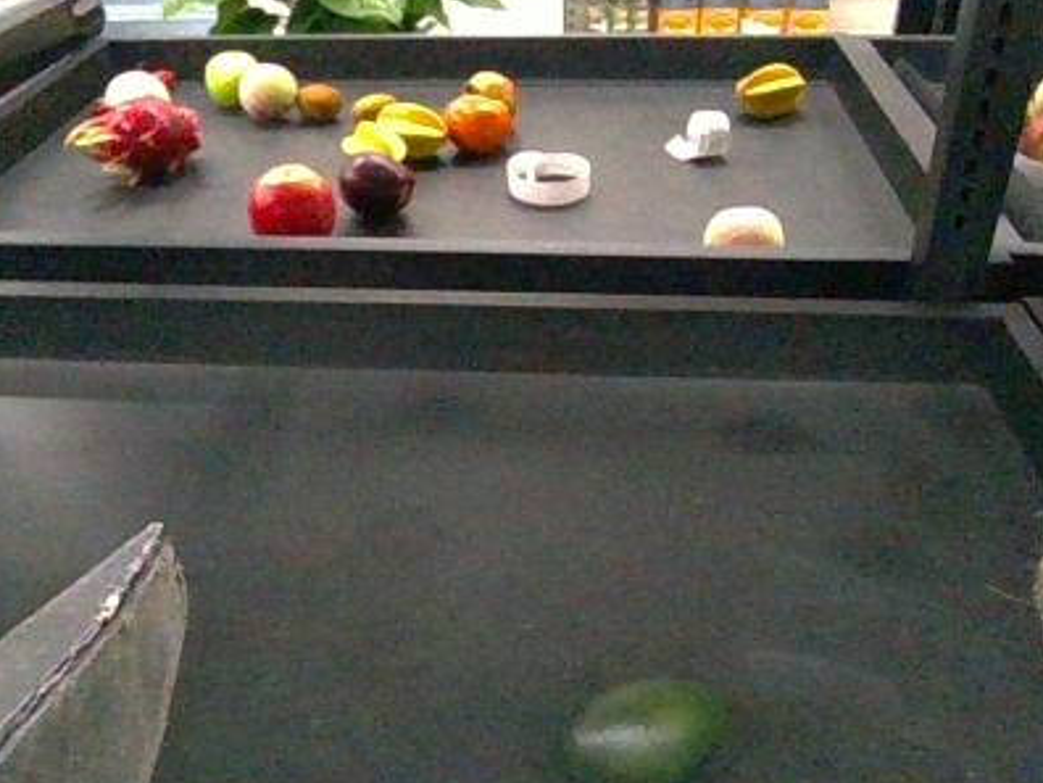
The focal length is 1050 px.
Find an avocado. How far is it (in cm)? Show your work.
Pixel: (649, 736)
Endpoints: (594, 700), (693, 774)
Apparent span = sqrt((693 - 594)**2 + (774 - 700)**2) = 124 px
Actual span ~ 6.4 cm
Depth = focal length * actual span / apparent span = 1050 * 6.4 / 124 = 54.2 cm
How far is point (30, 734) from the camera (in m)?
0.072
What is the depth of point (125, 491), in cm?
79.3
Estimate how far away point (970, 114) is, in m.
0.829
